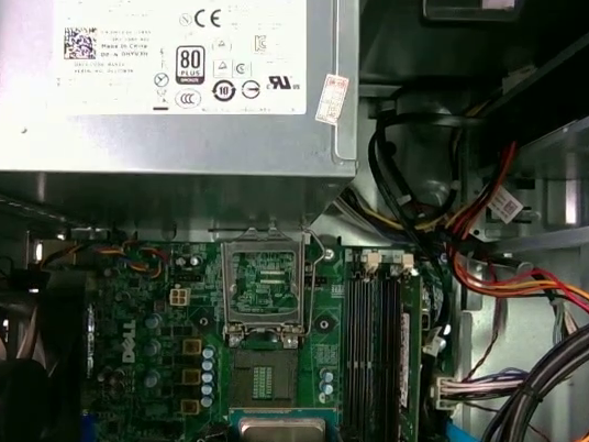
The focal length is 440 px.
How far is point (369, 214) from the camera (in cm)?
26.2
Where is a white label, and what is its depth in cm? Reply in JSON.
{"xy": [180, 54], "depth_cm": 13.2}
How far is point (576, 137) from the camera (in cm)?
20.0
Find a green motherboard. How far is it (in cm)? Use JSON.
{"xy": [143, 330], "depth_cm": 27.2}
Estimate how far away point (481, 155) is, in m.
0.28
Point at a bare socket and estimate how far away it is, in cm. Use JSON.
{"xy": [262, 380], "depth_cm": 26.9}
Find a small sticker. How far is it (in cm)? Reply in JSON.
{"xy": [333, 98], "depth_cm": 13.2}
